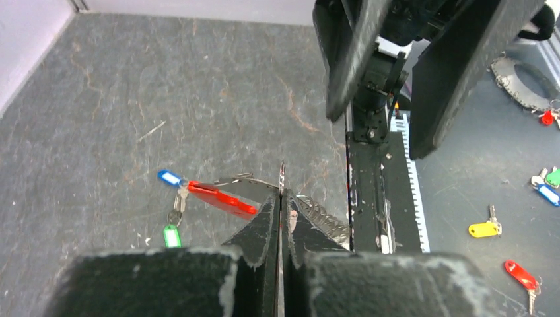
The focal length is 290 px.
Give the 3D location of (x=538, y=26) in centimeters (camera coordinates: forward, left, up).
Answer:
(67.8, -60.7, 31.7)

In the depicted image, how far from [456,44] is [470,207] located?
0.479 metres

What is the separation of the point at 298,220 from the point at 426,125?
0.229ft

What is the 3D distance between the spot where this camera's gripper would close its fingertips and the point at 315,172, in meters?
0.390

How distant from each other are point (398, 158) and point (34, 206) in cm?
65.6

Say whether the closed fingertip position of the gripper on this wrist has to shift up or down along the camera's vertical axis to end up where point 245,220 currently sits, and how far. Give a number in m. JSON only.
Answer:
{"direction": "down", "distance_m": 0.084}

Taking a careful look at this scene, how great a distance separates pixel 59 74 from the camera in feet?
2.094

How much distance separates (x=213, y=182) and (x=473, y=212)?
466 millimetres

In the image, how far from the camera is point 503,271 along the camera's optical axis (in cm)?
45.2

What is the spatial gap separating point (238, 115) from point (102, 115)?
280 mm

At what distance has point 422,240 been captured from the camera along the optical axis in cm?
47.4

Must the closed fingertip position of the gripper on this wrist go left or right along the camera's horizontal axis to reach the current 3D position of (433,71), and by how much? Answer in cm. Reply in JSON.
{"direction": "right", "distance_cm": 7.3}

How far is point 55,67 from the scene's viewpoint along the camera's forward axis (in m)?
0.649

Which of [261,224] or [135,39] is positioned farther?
[135,39]

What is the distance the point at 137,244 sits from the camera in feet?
1.502

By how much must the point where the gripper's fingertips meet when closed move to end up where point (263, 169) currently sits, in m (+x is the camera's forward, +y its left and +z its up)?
(0.385, 0.038, 0.000)

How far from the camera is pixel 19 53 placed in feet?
2.081

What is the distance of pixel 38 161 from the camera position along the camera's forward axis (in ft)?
1.727

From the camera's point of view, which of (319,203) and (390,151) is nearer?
(319,203)

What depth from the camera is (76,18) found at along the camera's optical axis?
74.1 centimetres

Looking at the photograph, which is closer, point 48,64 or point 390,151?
point 390,151

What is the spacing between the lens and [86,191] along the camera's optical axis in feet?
1.641

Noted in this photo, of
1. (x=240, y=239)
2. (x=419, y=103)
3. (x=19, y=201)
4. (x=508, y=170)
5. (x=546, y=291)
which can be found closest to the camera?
(x=240, y=239)

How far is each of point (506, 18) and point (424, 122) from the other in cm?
4.7

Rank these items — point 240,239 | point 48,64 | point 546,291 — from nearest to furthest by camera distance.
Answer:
point 240,239
point 546,291
point 48,64

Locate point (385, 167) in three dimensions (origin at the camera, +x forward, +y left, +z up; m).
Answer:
(0.541, -0.193, -0.015)

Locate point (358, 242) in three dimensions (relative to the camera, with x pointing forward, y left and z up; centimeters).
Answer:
(47.1, -12.3, -13.8)
